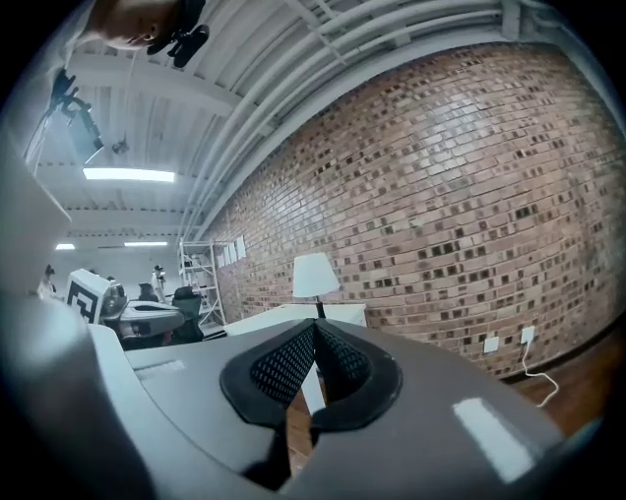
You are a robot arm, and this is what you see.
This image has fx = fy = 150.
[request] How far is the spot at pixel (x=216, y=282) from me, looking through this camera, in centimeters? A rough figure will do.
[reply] 259 cm.
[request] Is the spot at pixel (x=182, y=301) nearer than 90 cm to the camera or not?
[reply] Nope.
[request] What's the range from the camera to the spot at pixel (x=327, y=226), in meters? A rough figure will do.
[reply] 1.07 m.
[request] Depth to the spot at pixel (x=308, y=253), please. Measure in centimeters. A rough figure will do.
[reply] 119 cm.
